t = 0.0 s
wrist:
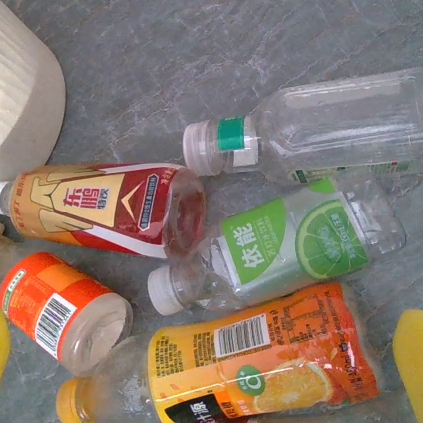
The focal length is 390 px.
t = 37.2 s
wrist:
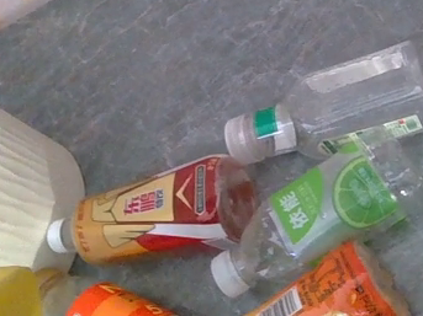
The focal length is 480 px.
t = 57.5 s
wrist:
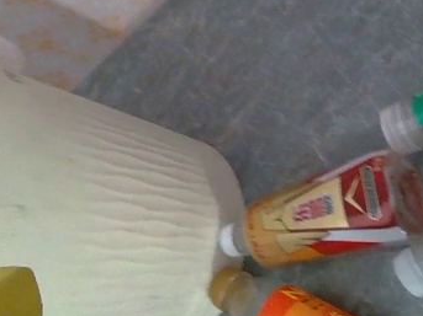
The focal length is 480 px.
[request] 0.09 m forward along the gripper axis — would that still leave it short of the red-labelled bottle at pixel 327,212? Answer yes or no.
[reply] yes
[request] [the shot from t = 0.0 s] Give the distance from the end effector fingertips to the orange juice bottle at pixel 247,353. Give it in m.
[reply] 0.139 m
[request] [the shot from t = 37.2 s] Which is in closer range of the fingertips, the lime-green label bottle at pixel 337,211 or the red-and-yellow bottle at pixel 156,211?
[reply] the lime-green label bottle
